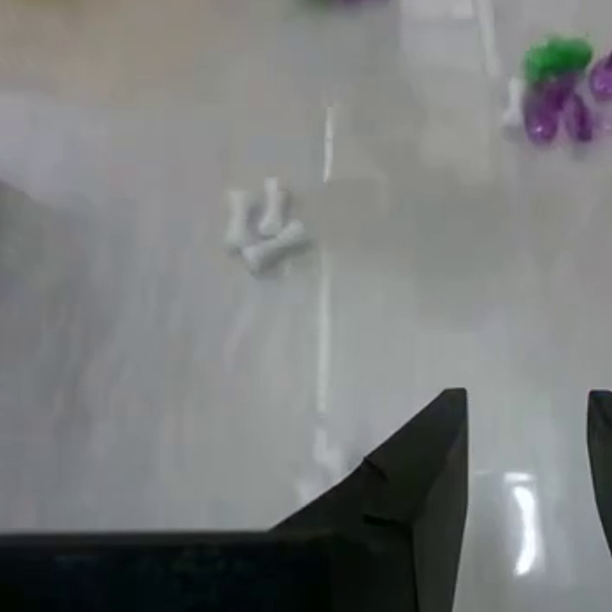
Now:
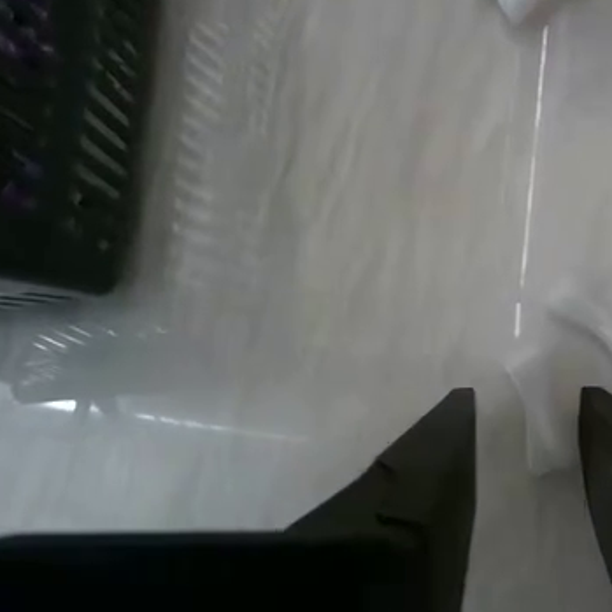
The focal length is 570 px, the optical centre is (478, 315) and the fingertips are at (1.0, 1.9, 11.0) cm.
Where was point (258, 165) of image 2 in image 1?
[51, 373]
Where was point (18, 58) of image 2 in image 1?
out of view
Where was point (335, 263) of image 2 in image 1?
[120, 446]
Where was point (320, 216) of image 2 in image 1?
[107, 411]
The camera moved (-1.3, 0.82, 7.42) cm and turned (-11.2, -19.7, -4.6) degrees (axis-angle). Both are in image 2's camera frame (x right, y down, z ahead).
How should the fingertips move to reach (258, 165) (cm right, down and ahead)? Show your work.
In image 1: (51, 373)
Lens distortion: small
Corrected for the turn = (51, 373) rotated by (11.2, 19.7, 4.6) degrees = (303, 238)
Parallax in y = 238 - 165 = 73 px
Pixels from centre = 238 - 315 = -77 px
Depth = (focal length × move down - pixels from centre × move ahead) / parallax = (570 × 0.82 - (-77) × 7.42) / 73 = (467.4 - (-571.34)) / 73 = 1038.74 / 73 = 14.2 cm
Right of the camera = (x - centre x) × depth / focal length = (258 - 478) × 14.2 / 570 = -5.5 cm
Down from the camera = (y - centre y) × depth / focal length = (165 - 315) × 14.2 / 570 = -3.7 cm
Offset = (right, down, depth) - fingertips = (-5.5, -3.7, 14.2) - (1.0, 1.9, 11.0) = (-6.5, -5.6, 3.2) cm
Between the fingers? no
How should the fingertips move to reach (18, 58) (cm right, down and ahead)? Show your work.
In image 1: out of view, so can't triangulate
Depth by eye ≈ 10.6 cm
Right of the camera = (x - centre x) × depth / focal length = (18 - 478) × 10.6 / 570 = -8.6 cm
Down from the camera = (y - centre y) × depth / focal length = (58 - 315) × 10.6 / 570 = -4.8 cm
Offset = (right, down, depth) - fingertips = (-8.6, -4.8, 10.6) - (1.0, 1.9, 11.0) = (-9.6, -6.7, -0.4) cm
Between the fingers? no
